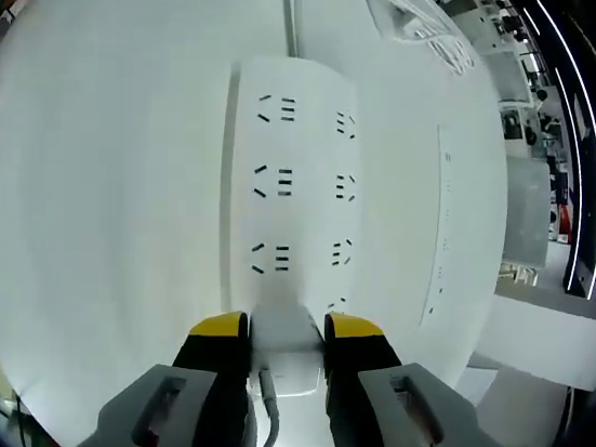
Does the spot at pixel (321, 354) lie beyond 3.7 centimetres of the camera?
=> yes
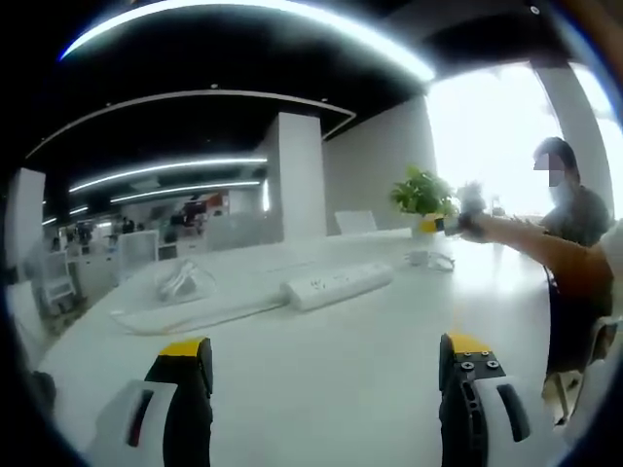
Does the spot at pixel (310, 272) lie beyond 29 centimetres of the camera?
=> yes
